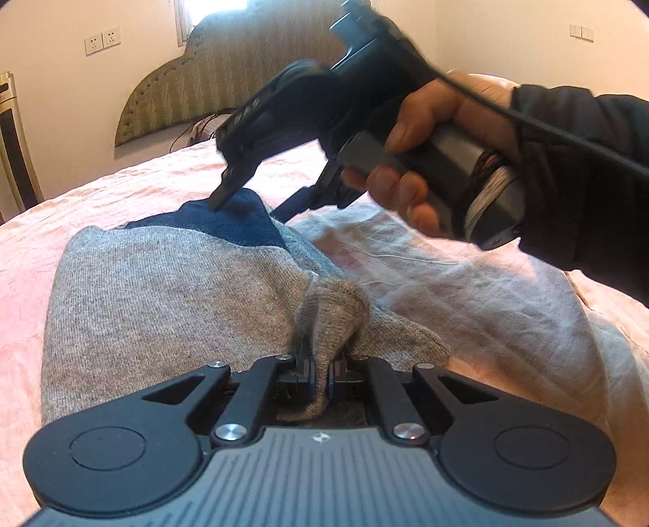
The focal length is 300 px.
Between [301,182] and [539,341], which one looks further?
[301,182]

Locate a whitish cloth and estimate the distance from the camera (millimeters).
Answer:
(486, 292), 184 millimeters

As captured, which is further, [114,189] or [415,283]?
[114,189]

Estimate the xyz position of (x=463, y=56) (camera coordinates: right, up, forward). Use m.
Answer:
(1.014, 1.510, 1.567)

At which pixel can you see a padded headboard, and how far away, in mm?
(227, 77), 1162 mm

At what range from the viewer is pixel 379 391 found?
0.08 m

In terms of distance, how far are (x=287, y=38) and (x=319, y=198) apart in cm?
146.8

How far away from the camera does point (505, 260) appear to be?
20.8cm

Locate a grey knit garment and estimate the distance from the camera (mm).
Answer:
(162,283), 145 mm

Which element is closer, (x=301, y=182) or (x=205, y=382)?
(x=205, y=382)

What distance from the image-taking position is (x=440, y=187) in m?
0.13

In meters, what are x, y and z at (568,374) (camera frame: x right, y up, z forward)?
(0.145, -0.061, 0.124)

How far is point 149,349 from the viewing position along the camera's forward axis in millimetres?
123

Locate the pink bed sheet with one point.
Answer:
(61,211)

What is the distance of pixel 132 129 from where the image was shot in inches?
41.23

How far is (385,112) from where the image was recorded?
146 millimetres

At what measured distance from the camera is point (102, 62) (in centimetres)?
81.4

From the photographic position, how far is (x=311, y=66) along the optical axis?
0.13m

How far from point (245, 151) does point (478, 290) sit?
17.5 cm

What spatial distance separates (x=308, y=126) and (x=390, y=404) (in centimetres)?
14.6

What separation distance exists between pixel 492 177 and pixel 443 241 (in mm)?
121
